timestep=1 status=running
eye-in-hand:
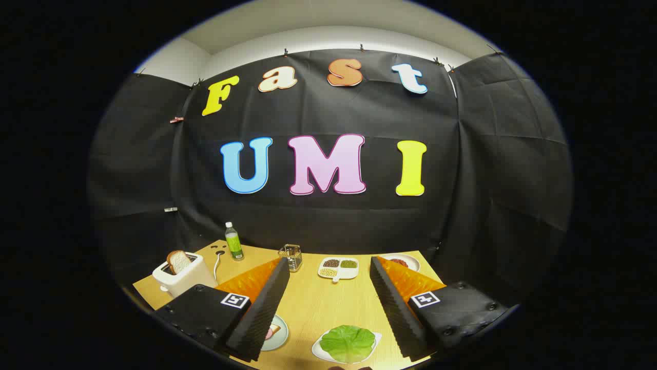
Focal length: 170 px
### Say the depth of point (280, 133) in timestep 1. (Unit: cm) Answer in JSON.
{"result_cm": 77.4}

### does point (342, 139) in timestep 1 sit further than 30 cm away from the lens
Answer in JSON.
{"result": true}

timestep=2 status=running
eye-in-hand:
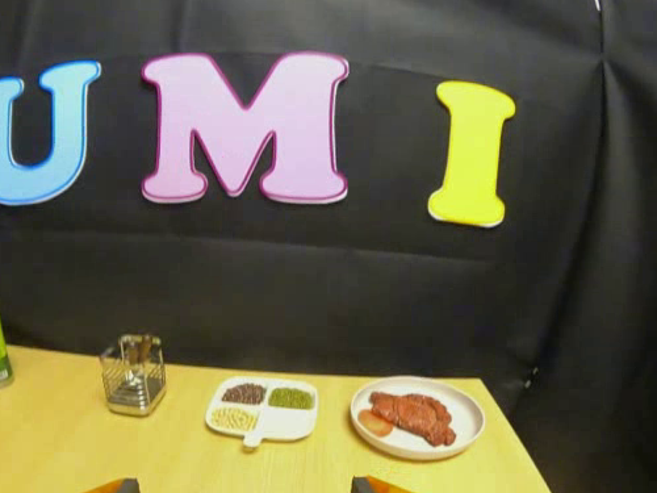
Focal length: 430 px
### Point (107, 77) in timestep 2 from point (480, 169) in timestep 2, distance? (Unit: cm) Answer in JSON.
{"result_cm": 71.3}

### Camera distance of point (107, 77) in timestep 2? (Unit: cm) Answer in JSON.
{"result_cm": 67.9}

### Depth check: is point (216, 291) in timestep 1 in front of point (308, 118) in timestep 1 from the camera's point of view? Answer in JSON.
{"result": true}

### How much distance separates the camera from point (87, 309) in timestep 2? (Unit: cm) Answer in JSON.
{"result_cm": 74.9}

